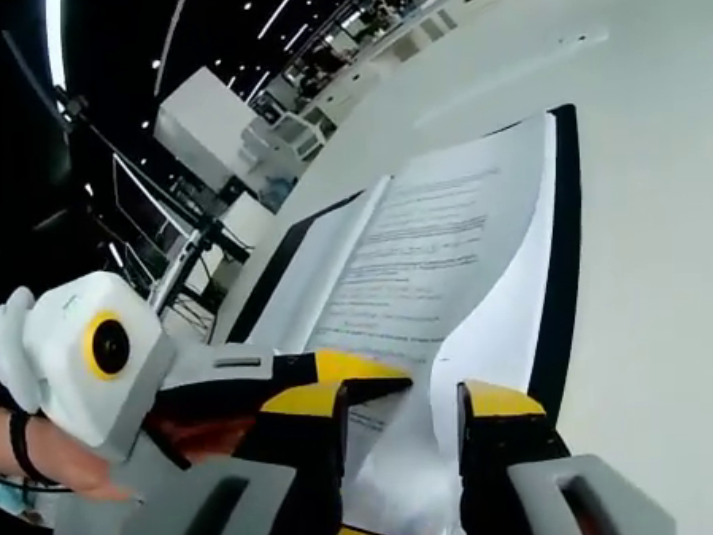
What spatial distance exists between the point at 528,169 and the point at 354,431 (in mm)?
195

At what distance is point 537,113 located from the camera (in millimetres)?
226

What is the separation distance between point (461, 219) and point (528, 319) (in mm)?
99

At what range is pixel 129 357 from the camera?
0.386ft

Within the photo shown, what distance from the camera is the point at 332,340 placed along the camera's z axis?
0.782 feet

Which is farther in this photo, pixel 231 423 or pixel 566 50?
pixel 566 50

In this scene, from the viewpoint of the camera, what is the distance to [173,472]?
110 millimetres

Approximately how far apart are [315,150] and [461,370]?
340.0 centimetres

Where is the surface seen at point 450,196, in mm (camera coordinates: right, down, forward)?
(70, -54, 240)

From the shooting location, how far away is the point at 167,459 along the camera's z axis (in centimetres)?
11.5

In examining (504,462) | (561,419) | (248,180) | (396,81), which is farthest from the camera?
(248,180)

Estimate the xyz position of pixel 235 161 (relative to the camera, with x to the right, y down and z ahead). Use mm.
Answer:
(-1642, -1378, 4116)

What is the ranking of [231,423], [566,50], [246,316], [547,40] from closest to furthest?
[231,423]
[566,50]
[547,40]
[246,316]

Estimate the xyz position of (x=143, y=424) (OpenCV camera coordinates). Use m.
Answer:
(-0.103, 0.076, 0.123)

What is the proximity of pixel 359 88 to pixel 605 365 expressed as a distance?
2.772 m

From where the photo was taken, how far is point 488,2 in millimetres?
1504

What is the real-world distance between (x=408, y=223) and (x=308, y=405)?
0.191 m

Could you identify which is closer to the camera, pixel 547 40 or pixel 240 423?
pixel 240 423

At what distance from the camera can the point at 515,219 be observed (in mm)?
178

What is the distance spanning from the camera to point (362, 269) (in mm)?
267

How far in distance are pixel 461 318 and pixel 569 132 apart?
154 millimetres

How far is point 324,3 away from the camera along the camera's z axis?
4.313 metres

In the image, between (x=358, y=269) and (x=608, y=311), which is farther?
(x=358, y=269)
